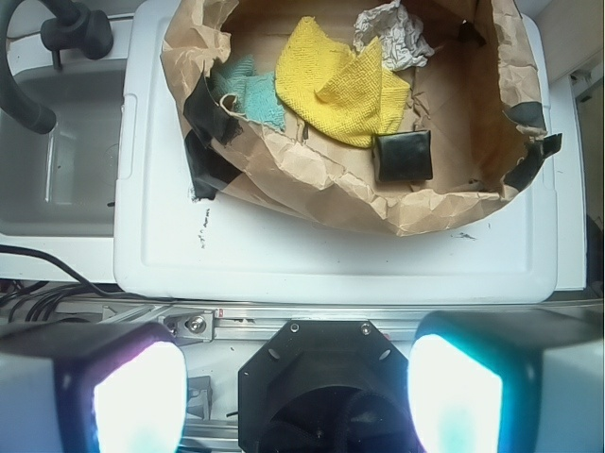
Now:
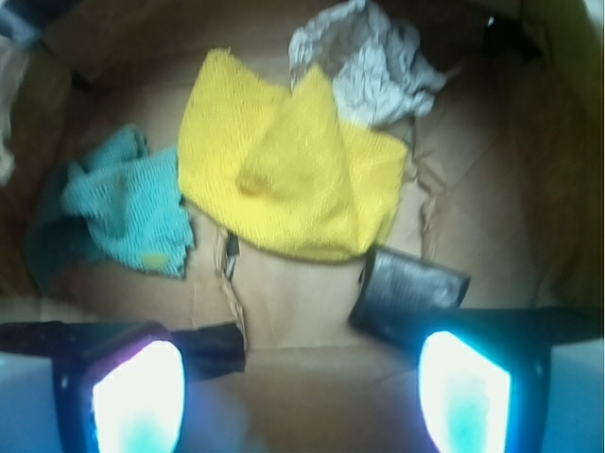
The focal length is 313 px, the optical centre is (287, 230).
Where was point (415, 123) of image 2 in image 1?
[415, 74]
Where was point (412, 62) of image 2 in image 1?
[417, 39]
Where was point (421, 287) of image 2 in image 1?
[411, 156]
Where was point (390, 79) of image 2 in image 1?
[405, 47]
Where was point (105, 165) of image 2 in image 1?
[235, 76]
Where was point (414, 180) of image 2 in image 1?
[411, 108]
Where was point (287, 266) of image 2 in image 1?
[336, 148]
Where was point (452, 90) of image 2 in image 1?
[437, 58]
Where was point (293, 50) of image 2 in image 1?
[358, 24]
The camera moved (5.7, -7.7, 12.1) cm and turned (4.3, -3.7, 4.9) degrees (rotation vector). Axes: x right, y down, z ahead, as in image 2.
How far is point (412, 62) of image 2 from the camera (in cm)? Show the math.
In image 1: (417, 39)
Lens distortion: too large to triangulate
Estimated depth ≈ 14.5 cm
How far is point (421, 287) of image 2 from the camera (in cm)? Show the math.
In image 1: (411, 156)
Lens distortion: small
Without the rotation = (411, 156) rotated by (-4.3, 3.7, -4.9) degrees = (427, 167)
Parallax in y = 167 - 287 = -120 px
Pixels from centre = 167 - 230 = -63 px
Depth = (focal length * move down - pixels from centre * move ahead) / parallax = (313 * (-7.7) - (-63) * 12.1) / (-120) = (-2410.1 - (-762.3)) / (-120) = -1647.8 / (-120) = 13.7 cm
